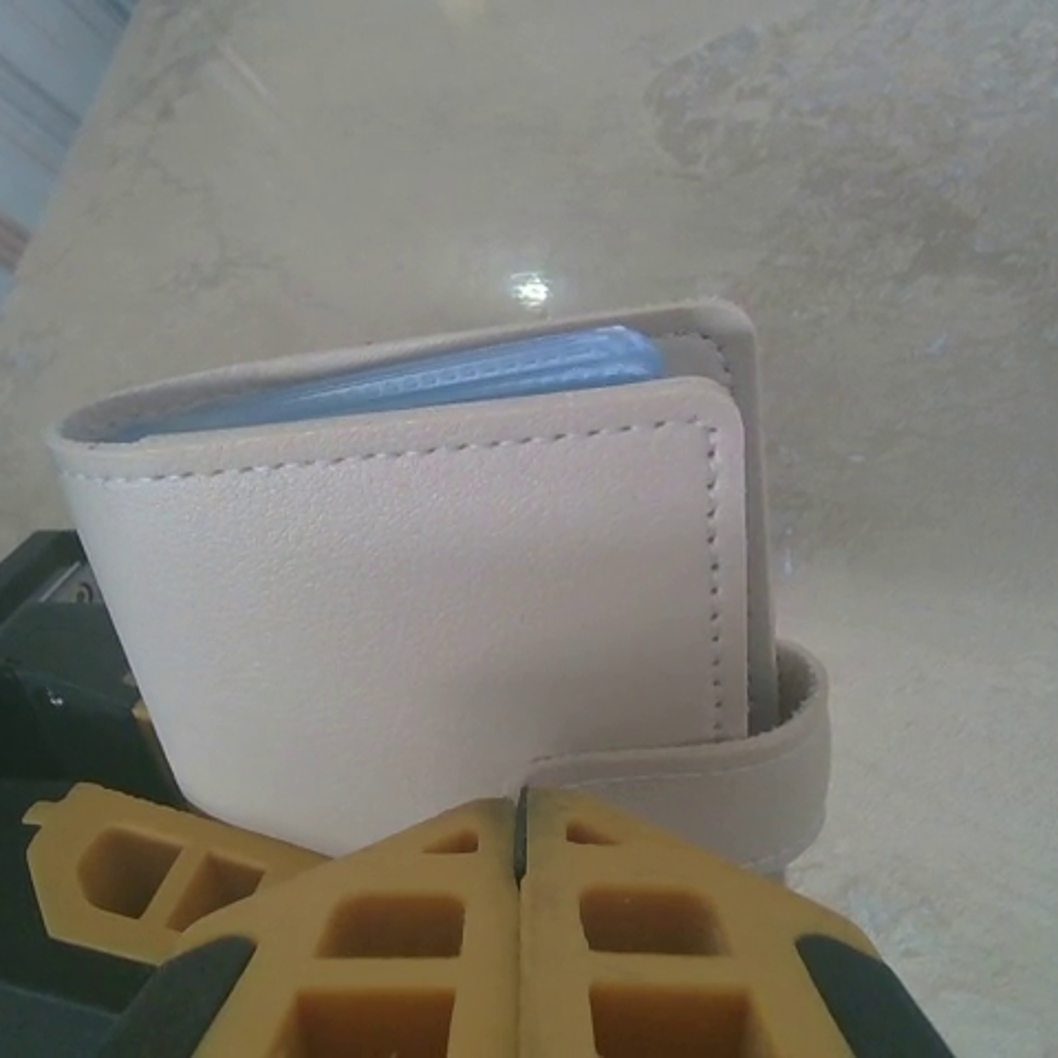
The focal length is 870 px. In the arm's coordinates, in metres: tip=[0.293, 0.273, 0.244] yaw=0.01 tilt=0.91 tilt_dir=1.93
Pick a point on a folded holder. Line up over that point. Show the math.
Folded holder: pixel (439, 596)
Spot straight below the gripper: (809, 854)
Gap right in the picture ≈ -0.002 m
Gap up in the picture ≈ 0.022 m
Picture right, in the arm's axes = (cos(yaw), sin(yaw)) = (cos(0.01), sin(0.01)) = (1.000, 0.010)
Picture up, in the arm's axes = (-sin(yaw), cos(yaw)) = (-0.010, 1.000)
Move = gap right × picture right + gap up × picture up = -0.002 × (1.000, 0.010) + 0.022 × (-0.010, 1.000) = (-0.002, 0.022) m
New position = tip + move = (0.293, 0.273) + (-0.002, 0.022) = (0.291, 0.295) m
Length of the move = √((-0.002)² + 0.022²) = 0.022 m
Lined up already (within 0.02 m)? 0.022 ≥ 0.02, so no
